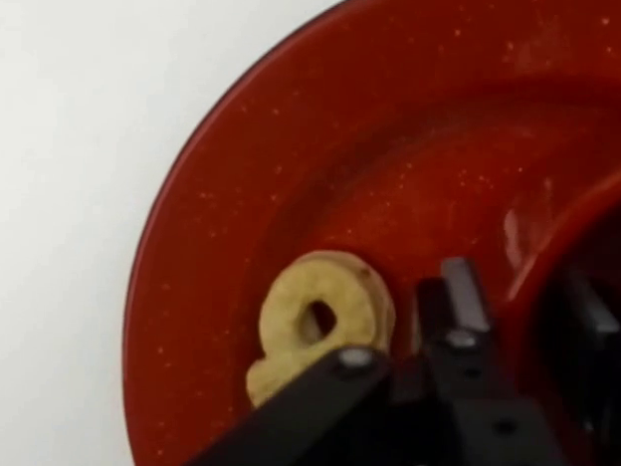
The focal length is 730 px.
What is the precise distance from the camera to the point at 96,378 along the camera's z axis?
10.89 inches

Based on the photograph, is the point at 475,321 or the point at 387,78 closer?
the point at 475,321

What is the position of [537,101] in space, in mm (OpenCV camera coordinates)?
(68, -40, 214)

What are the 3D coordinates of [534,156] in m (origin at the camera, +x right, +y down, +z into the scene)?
(0.069, -0.023, 0.219)

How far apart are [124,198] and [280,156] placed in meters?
0.065

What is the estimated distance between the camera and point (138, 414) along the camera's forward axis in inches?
9.50

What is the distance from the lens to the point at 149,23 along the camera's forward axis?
24.4 centimetres

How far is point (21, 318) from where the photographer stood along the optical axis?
0.915 ft

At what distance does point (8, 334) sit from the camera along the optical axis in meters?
0.282

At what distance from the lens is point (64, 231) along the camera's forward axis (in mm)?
268

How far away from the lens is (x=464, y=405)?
10.2cm

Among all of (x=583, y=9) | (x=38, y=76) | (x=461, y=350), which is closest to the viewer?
(x=461, y=350)

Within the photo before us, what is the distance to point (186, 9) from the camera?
0.788ft

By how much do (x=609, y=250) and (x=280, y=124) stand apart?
0.341 feet

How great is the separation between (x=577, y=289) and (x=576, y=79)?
0.083 m

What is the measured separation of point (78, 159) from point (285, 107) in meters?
0.085

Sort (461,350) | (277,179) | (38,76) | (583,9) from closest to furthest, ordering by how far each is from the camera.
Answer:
(461,350), (583,9), (277,179), (38,76)

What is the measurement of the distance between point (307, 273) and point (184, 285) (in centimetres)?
4.0

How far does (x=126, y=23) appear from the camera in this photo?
0.246 metres

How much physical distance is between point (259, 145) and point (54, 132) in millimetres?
82

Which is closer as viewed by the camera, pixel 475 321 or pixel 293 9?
pixel 475 321

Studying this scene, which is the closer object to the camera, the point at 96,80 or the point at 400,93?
the point at 400,93

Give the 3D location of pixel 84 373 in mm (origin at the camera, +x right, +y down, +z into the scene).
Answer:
(-83, 52, 277)
